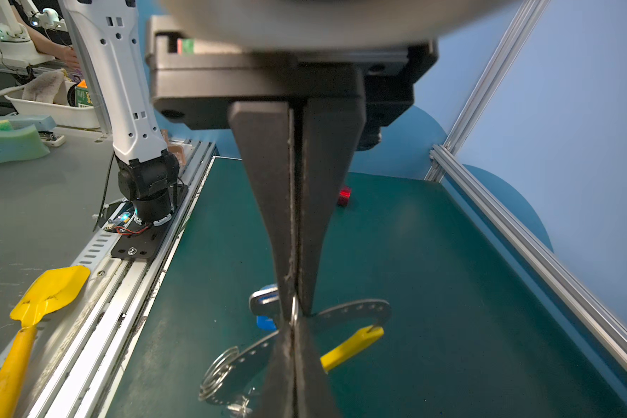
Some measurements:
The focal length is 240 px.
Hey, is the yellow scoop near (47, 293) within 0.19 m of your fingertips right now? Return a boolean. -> false
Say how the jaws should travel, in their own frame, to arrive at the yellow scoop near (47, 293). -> left 0.336 m, down 0.170 m and forward 0.175 m
